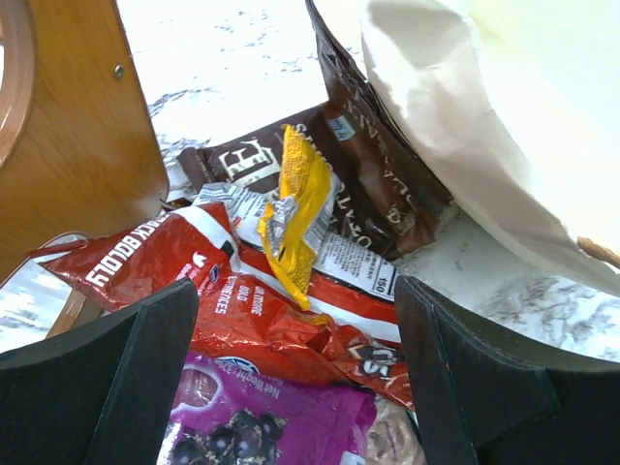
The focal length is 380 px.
> Which sits further from the lens, the crumpled yellow wrapper at (x=295, y=208) or the purple packet at (x=271, y=426)?
The farther one is the crumpled yellow wrapper.
> how far is it the crumpled yellow wrapper at (x=295, y=208) to the red packet at (x=252, y=320)
I need it in m.
It's about 0.084 meters.
> The spot at (x=60, y=124) and the spot at (x=457, y=232): which of them is farther from the lens?
Farther: the spot at (x=457, y=232)
> At what distance from the camera does the red packet at (x=252, y=320) appear? I need it in m.
The camera is 0.170 meters from the red packet at (x=252, y=320).
> What distance is the spot at (x=233, y=139) from the camera at? I need it in m.
Around 0.319 meters.
> Depth estimate for the spot at (x=126, y=325), please. I need it in m.
0.094 meters, roughly.
> Report the depth value at the spot at (x=35, y=379). I need it in m.
Its depth is about 0.061 meters.
